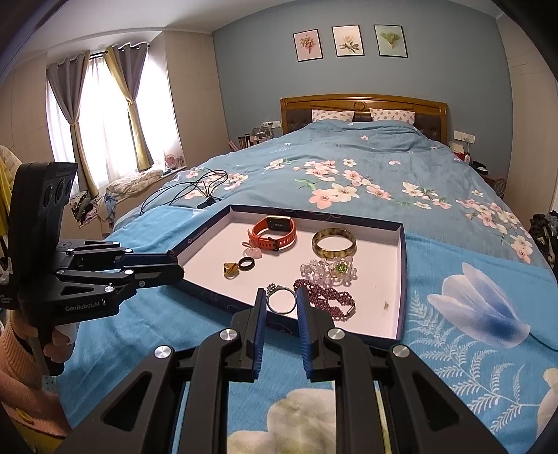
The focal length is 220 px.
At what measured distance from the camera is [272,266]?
0.274 m

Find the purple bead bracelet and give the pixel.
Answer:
(329, 298)

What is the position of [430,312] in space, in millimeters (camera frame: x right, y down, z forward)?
(159, 74, 177)

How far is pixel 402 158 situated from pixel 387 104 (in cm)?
108.6

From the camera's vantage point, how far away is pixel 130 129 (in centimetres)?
180.6

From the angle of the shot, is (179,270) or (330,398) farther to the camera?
(179,270)

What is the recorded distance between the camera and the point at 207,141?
2.476 metres

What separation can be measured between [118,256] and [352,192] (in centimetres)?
56.8

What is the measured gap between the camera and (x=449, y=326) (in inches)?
6.14

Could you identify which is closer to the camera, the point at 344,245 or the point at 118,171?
the point at 344,245

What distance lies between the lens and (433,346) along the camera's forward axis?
0.145 m

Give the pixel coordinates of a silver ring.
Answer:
(281, 298)

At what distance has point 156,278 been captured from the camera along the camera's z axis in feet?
0.486

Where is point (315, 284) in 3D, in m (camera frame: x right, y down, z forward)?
(0.039, 0.047, 0.236)

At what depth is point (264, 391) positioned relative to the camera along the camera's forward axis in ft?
0.476

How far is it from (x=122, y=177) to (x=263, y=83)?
6.632ft

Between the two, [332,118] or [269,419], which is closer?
[269,419]

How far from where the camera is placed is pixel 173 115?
1.948 metres

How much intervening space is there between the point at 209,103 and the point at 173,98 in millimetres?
567
